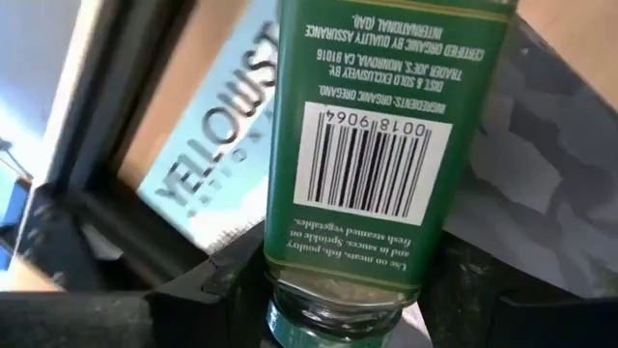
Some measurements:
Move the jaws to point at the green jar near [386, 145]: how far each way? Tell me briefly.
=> 0.2 inches to the right and 1.5 inches up should do it.
